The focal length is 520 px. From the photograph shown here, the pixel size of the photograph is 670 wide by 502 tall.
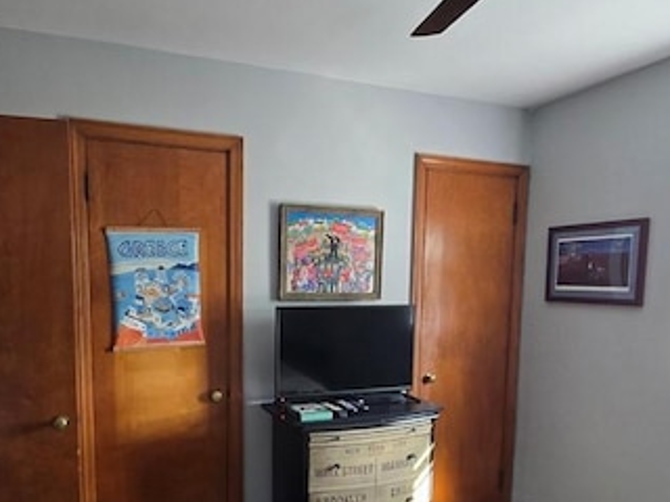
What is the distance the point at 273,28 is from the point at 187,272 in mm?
1081

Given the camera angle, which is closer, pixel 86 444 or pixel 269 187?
pixel 86 444

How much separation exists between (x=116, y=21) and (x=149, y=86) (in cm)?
29

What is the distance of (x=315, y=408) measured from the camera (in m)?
2.32

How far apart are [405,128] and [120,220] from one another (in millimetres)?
1583

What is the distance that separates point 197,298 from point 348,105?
1264 millimetres

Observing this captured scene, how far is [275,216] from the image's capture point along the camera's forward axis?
261cm

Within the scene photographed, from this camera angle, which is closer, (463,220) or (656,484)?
(656,484)

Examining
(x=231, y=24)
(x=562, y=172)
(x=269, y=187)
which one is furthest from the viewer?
(x=562, y=172)

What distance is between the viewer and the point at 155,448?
7.40 feet

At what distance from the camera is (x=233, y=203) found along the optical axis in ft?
8.20

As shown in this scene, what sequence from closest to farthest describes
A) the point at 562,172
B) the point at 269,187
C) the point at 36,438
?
the point at 36,438
the point at 269,187
the point at 562,172

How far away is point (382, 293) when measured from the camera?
2.87 metres

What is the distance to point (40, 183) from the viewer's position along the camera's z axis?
1931 mm

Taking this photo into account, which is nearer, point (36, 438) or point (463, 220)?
point (36, 438)

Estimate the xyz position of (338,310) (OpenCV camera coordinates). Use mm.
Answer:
(-1, 312, 2510)

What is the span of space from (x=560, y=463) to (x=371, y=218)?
174 centimetres

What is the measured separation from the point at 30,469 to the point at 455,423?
2.28 metres

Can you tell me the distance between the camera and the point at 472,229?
315cm

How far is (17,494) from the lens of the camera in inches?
70.0

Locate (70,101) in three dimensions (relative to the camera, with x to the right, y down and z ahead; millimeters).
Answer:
(-1139, -611, 2232)

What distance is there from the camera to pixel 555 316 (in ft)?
9.96

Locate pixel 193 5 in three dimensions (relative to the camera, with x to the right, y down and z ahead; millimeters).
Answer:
(-545, -882, 2067)
